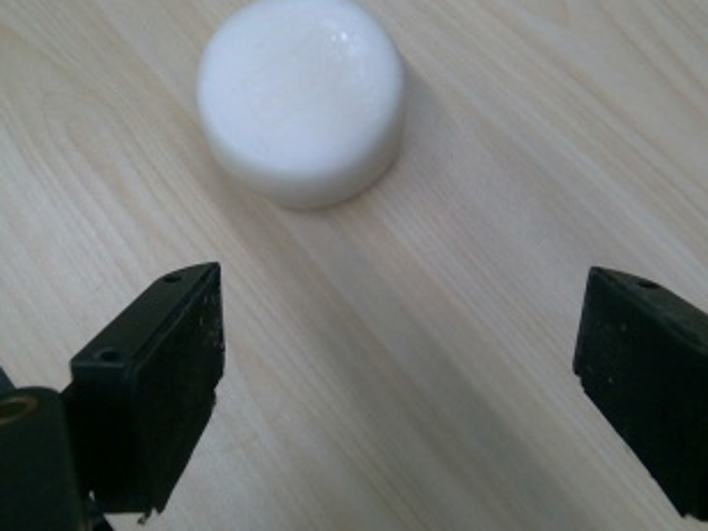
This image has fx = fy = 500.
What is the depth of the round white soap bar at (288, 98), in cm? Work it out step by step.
Physical span ~ 6.1 cm
Opposite edges: (198, 98), (403, 98)
Span in pixels = 403 - 198 = 205 px
Depth = focal length * physical span / span in pixels = 500 * 6.1 / 205 = 14.9 cm
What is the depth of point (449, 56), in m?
0.18
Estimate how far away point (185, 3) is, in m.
0.19
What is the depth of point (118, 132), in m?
0.18
